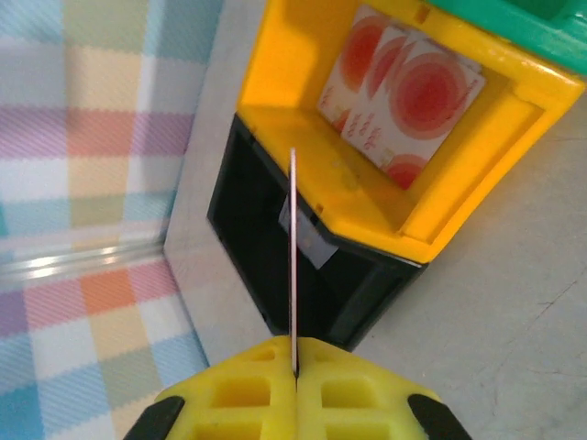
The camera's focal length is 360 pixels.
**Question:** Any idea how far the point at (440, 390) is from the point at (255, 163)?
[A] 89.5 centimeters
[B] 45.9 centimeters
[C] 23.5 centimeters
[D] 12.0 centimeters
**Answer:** [C]

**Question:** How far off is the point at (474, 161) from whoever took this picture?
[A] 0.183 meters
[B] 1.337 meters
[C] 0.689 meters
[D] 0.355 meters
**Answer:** [A]

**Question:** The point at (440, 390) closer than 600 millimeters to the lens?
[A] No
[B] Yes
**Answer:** [B]

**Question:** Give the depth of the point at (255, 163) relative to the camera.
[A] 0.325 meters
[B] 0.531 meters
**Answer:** [A]

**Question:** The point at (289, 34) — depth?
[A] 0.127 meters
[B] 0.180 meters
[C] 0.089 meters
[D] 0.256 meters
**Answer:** [D]

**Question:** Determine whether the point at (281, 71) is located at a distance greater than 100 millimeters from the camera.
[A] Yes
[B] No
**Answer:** [A]

